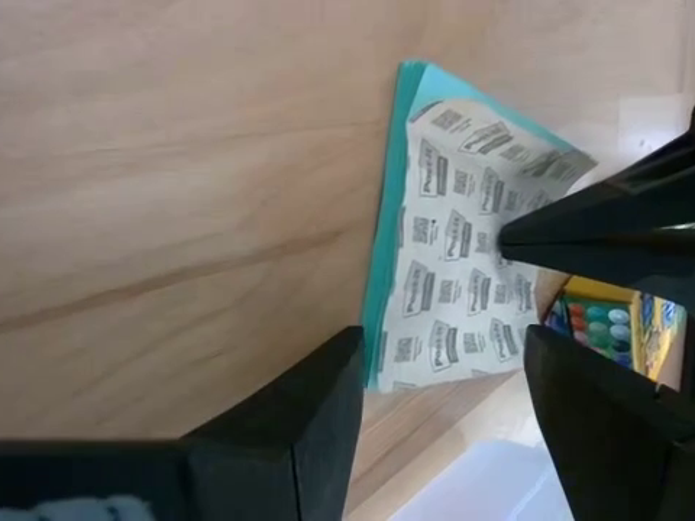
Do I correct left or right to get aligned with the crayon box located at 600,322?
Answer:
right
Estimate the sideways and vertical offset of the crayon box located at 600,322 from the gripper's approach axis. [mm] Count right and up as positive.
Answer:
[69, -31]
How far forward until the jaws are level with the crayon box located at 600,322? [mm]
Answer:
70
